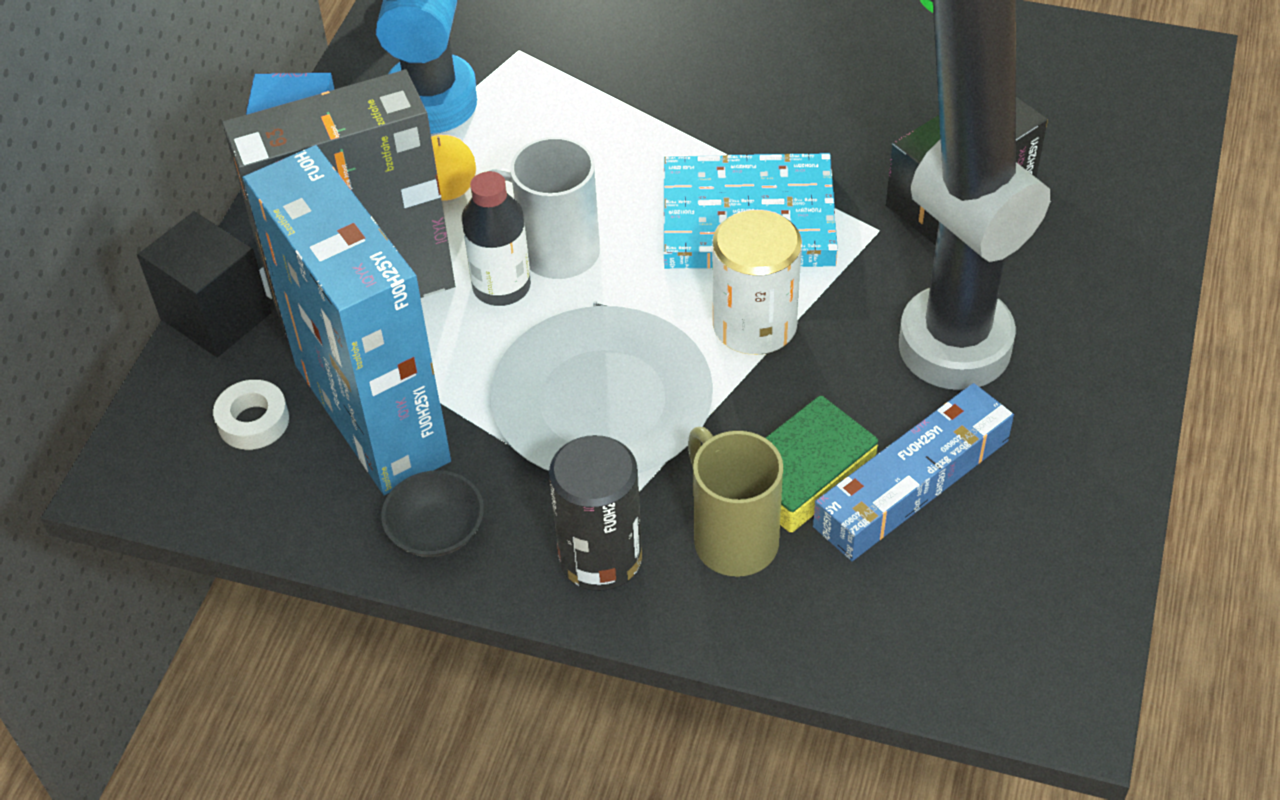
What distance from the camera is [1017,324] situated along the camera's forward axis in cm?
156.8

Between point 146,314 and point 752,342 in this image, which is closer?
point 752,342

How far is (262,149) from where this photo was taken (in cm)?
142.7

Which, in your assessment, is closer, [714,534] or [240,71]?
[714,534]

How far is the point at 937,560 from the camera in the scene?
1.419 m

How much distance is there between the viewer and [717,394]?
1.529 meters

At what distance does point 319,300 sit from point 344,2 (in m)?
1.669

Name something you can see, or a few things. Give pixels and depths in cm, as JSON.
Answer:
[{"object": "bowl", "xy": [432, 513], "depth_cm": 145.7}]

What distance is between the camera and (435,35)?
1.647m

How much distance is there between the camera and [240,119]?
145.0 cm

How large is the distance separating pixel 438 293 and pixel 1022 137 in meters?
0.539

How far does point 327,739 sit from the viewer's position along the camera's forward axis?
2.068m

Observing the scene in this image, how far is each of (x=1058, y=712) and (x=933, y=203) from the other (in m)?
0.398

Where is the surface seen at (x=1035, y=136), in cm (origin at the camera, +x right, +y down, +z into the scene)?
(35.6, -23.7, 161.8)

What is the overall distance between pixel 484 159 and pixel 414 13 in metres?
0.159

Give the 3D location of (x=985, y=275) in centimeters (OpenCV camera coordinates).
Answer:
(27.6, -10.0, 144.1)

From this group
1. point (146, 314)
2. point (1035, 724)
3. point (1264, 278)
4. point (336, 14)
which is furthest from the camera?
point (336, 14)

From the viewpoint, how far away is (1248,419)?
2315 millimetres
